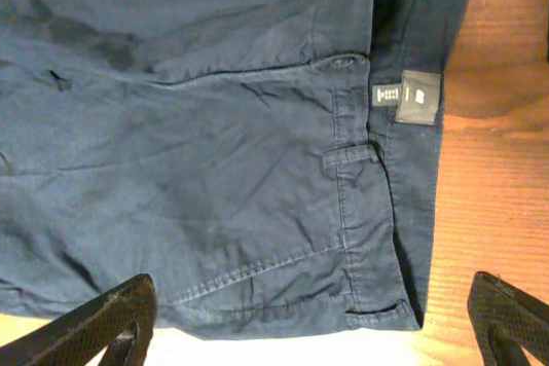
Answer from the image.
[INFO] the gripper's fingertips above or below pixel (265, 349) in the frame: above
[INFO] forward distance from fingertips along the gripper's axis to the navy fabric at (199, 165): 0.206 m
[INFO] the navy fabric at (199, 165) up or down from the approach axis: down
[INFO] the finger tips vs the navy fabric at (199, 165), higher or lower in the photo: lower
